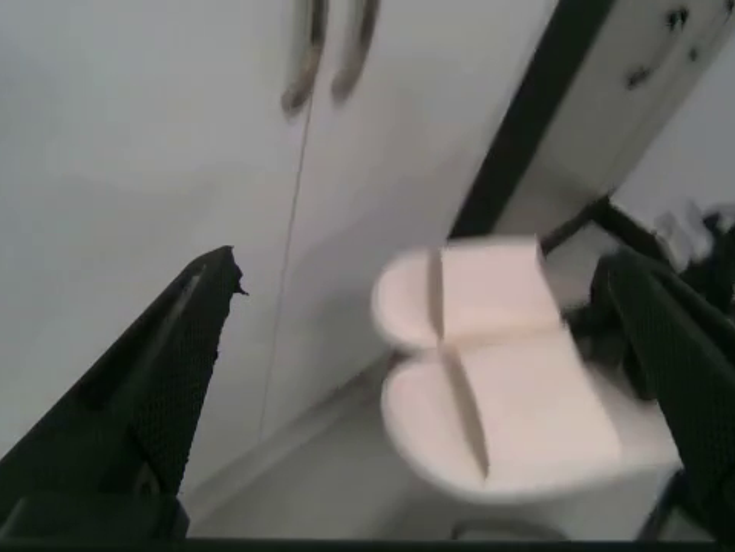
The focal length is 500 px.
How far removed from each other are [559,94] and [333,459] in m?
0.571

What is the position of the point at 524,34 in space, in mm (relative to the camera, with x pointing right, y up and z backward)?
(150, 232, -477)

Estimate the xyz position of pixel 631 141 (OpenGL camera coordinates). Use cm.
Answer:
(61.0, 31.1, -114.0)

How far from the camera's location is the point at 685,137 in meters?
1.239

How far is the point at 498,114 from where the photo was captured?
54.6 cm

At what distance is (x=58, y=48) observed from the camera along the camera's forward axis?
0.196 metres

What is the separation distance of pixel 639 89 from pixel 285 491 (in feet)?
2.948

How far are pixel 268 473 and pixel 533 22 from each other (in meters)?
0.605

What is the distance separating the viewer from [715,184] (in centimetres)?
123.9

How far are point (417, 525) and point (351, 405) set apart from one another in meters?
0.236

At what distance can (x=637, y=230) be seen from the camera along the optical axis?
141.6 centimetres

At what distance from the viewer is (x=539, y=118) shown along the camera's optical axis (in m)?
0.644

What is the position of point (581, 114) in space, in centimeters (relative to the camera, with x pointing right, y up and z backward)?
(32.5, 24.7, -75.5)

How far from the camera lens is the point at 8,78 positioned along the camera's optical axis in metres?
0.183

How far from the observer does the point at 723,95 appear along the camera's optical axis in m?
1.150

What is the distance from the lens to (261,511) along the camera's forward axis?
62.1 cm

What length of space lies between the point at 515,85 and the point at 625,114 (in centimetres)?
52.9

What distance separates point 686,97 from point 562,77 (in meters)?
0.822

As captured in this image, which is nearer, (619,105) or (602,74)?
(602,74)
